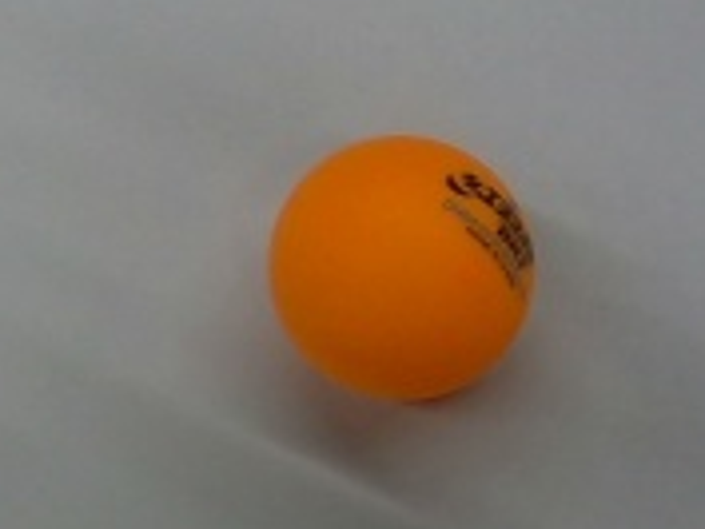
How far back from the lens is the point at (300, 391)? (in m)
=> Roughly 0.146m.
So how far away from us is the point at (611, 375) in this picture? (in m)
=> Close to 0.152m.
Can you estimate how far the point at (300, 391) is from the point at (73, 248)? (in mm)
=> 49mm or so.
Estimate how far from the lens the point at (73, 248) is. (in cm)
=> Its depth is about 15.3cm.
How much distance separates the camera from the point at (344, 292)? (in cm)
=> Around 12.4cm.
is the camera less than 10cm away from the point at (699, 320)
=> no
